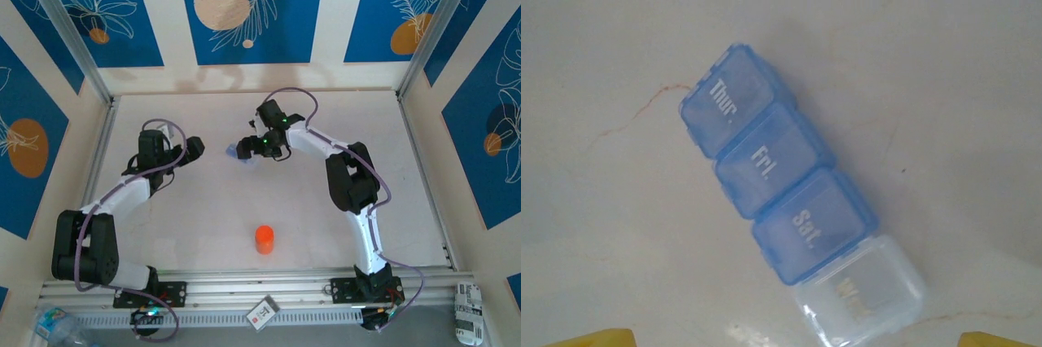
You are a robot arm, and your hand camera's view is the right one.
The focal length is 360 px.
What is the real-world size of the containers near 797,241 at its longest?
(1) 25.1 cm (2) 11.4 cm
=> (2) 11.4 cm
Quick check: width of the containers near 797,241?
(1) 2.2 cm (2) 3.9 cm
=> (2) 3.9 cm
What's the depth to the table near 975,110?
(1) 11.8 cm (2) 2.4 cm (3) 4.1 cm (4) 7.0 cm
=> (1) 11.8 cm
